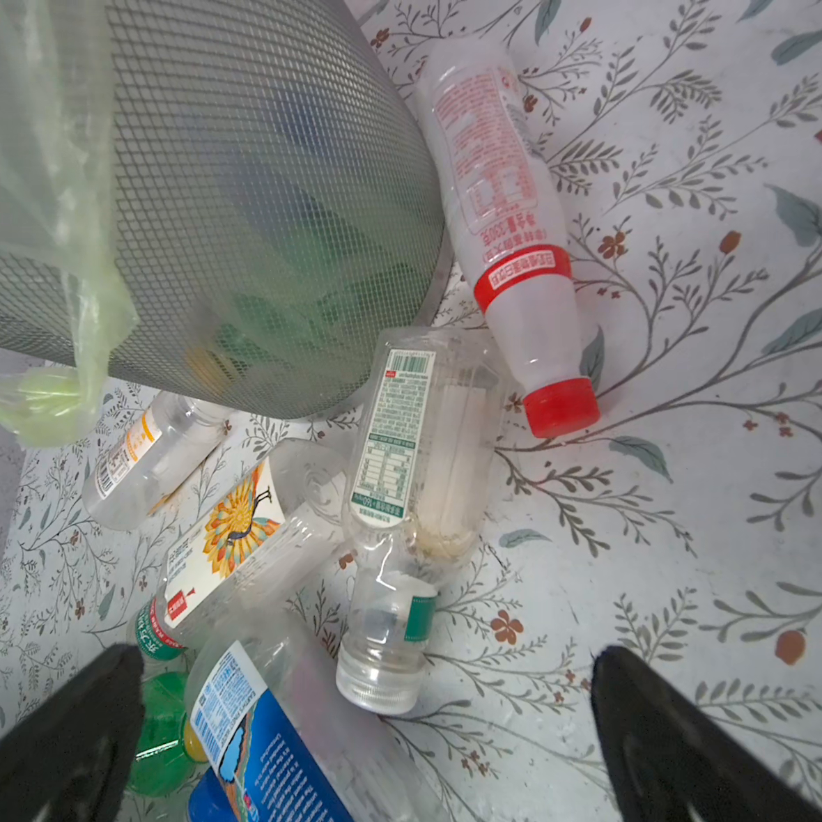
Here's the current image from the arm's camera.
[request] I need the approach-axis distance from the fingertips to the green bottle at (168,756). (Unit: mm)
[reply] Around 96 millimeters forward.
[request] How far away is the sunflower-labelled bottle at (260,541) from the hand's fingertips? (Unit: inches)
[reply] Estimated at 6.0 inches.
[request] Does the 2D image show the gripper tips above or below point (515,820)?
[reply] The gripper tips appear above point (515,820) in the 2D image.
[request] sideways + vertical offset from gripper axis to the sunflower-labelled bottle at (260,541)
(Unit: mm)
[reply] The gripper should go 53 millimeters left and 75 millimeters down.
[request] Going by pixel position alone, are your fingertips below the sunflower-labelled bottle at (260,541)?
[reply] Yes.
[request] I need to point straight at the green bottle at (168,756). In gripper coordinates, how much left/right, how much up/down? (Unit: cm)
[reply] The in-plane displacement from the gripper axis to the green bottle at (168,756) amounts to 11.5 centimeters left and 20.4 centimeters down.
